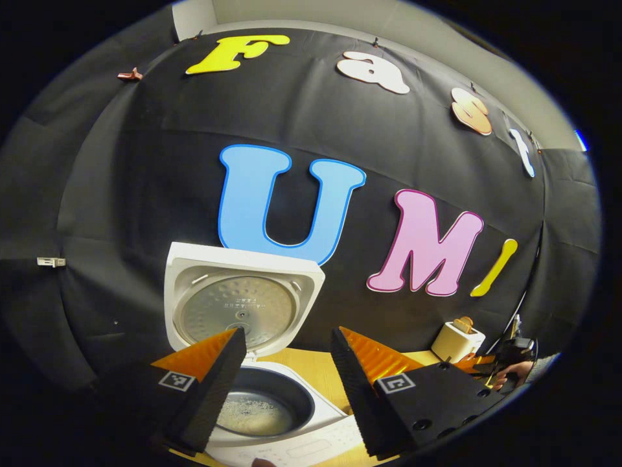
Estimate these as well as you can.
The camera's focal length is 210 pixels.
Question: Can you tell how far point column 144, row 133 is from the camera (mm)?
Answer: 373 millimeters

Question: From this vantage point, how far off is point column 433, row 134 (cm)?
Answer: 46.3 centimeters

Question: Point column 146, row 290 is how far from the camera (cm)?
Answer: 44.6 centimeters

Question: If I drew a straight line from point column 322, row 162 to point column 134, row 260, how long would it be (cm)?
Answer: 59.2 centimeters

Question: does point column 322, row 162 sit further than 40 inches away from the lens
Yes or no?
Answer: no

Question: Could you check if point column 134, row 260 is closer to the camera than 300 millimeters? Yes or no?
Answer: no

